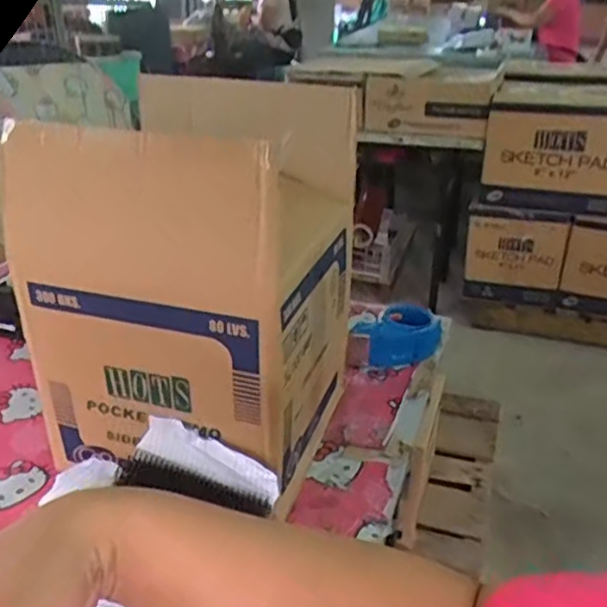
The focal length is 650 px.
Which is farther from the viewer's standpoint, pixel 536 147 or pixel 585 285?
pixel 585 285

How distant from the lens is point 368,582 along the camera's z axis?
324 mm

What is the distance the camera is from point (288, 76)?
2.27 m

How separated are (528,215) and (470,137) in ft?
1.10

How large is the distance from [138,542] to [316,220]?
0.51m

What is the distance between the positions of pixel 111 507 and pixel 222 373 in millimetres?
355

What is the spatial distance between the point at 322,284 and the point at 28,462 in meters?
0.43

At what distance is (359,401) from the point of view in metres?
0.94

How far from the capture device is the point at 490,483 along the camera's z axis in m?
1.66

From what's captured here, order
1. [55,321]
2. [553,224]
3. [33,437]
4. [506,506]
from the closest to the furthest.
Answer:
1. [55,321]
2. [33,437]
3. [506,506]
4. [553,224]

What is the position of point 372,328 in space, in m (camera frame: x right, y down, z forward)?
(0.107, 0.038, 1.007)

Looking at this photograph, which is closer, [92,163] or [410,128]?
[92,163]

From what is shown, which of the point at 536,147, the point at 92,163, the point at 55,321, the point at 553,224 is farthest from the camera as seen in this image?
the point at 553,224

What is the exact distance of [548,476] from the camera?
1900 millimetres

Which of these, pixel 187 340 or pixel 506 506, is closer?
pixel 187 340

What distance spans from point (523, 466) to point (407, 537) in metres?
0.61

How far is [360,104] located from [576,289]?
96.1 centimetres

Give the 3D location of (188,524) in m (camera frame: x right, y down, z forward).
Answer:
(-0.055, 0.106, 0.312)

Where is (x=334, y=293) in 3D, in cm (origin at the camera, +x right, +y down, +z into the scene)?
(3.8, -1.2, 80.8)

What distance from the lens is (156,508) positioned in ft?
1.01

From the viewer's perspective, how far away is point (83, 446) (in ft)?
2.51

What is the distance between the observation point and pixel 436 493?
1.60 meters

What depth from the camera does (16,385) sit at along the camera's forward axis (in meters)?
0.96
